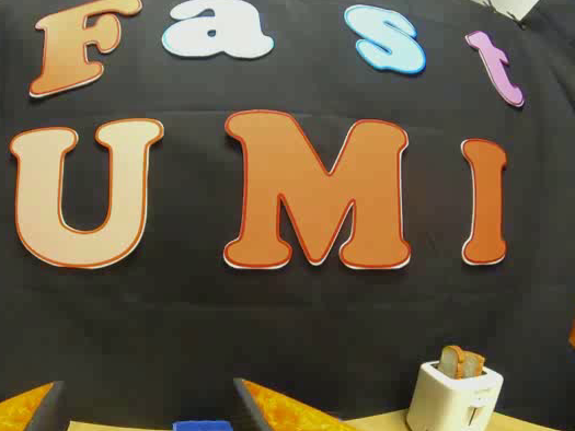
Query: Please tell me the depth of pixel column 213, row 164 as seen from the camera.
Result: 619 millimetres
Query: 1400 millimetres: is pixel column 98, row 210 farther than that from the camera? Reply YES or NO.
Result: NO
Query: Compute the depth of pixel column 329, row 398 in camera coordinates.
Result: 632 millimetres
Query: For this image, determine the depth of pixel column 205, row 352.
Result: 588 millimetres
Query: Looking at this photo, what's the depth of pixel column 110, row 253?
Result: 563 millimetres
